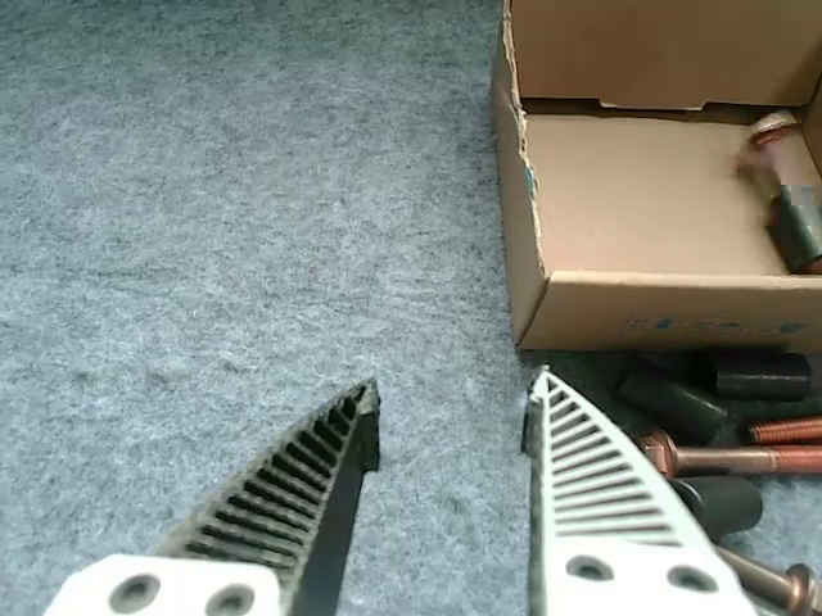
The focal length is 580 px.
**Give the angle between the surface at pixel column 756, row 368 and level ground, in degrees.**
6°

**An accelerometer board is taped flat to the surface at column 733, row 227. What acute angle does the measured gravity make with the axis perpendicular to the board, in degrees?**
1°

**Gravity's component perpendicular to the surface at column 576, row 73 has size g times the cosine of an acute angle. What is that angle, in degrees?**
70°

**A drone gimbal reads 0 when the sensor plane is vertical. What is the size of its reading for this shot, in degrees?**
61°

